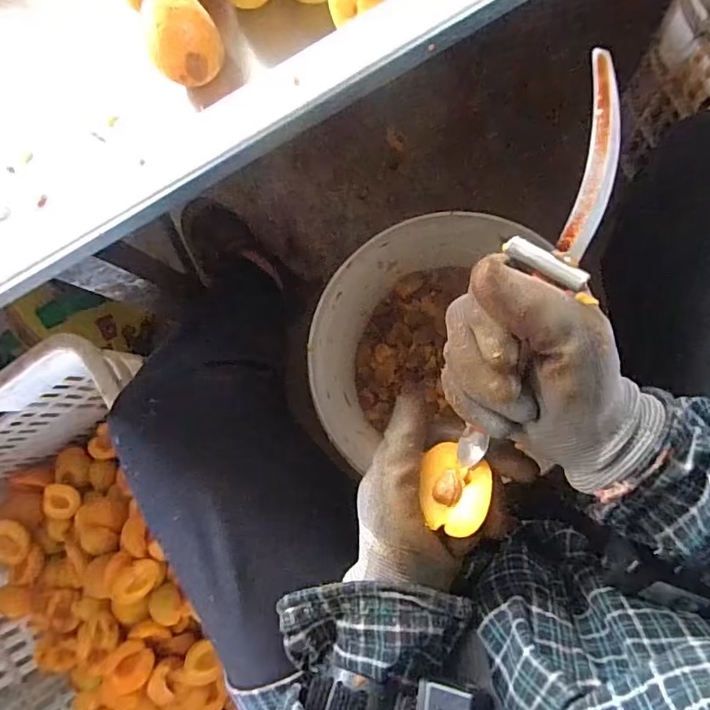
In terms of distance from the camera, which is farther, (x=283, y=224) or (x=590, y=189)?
(x=283, y=224)

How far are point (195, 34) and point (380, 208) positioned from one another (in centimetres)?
46.9

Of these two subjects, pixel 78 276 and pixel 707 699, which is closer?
pixel 707 699

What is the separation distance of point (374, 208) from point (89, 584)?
22.99 inches

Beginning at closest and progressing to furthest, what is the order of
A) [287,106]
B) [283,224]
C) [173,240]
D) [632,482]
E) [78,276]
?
[632,482], [287,106], [78,276], [173,240], [283,224]

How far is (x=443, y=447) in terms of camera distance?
0.306 metres

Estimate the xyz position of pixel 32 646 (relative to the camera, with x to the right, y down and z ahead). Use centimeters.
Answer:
(-38.3, 34.7, 63.1)

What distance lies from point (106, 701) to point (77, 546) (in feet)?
0.557

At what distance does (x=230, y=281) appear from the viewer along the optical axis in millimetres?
740

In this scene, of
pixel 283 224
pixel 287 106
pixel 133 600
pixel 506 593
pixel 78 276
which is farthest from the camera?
pixel 283 224

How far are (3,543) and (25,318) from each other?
0.272 metres

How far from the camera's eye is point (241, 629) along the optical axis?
31.0 cm

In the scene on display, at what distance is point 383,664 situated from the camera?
270mm

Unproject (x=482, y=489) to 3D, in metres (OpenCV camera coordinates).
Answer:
(0.071, 0.075, 0.292)

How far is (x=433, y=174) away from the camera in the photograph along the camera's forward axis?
2.424ft

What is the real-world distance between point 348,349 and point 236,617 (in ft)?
1.123

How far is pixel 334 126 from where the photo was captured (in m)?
0.770

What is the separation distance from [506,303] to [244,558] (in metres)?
0.213

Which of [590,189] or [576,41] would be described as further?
[576,41]

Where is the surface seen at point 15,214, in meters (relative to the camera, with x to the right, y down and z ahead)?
(-0.210, -0.087, 0.338)

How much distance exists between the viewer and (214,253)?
2.404 feet

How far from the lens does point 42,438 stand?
0.638m

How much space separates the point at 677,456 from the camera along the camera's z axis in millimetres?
229
